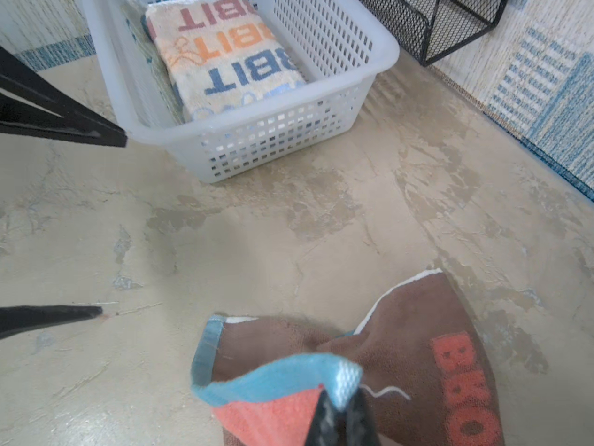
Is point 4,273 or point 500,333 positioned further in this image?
point 4,273

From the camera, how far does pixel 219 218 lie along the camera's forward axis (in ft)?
1.143

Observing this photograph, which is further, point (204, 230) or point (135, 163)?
point (135, 163)

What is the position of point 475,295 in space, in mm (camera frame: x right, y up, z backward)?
(170, -65, -280)

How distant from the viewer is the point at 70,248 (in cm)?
34.3

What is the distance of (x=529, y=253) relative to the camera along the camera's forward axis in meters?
0.297

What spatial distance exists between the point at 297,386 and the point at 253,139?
10.16 inches

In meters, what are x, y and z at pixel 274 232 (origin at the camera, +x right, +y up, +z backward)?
(-0.020, -0.010, -0.334)

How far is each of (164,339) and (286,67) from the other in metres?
0.297

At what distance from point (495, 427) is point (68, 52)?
2.291ft

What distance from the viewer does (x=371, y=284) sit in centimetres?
29.6

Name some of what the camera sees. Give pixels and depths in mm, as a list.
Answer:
- folded white lettered towel (231, 55): 403 mm

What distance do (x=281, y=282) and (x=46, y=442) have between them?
0.202 m

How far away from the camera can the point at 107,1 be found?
423 mm

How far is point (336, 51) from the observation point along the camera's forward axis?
1.297 ft

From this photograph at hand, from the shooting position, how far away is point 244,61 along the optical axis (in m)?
0.395

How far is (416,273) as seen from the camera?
29.7cm

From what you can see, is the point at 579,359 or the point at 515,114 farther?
the point at 515,114
